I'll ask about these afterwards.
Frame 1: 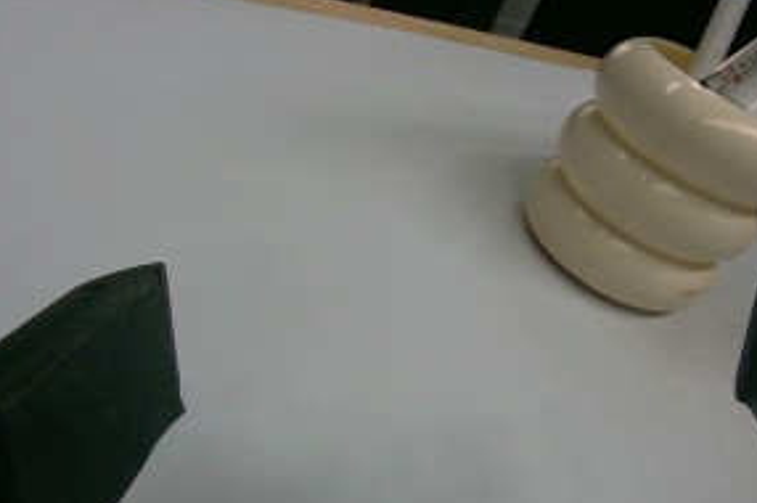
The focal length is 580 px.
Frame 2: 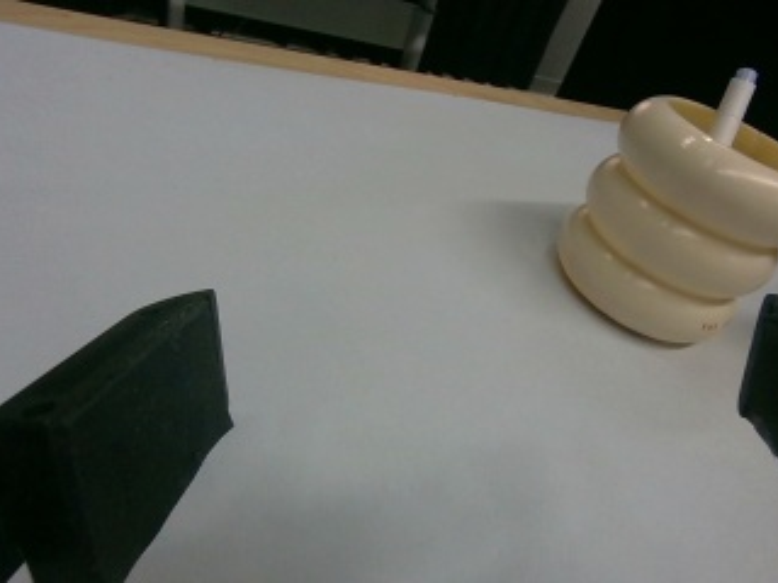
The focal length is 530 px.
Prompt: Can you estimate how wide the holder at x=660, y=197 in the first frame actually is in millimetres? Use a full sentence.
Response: For the holder at x=660, y=197 in the first frame, the width is 96 mm.

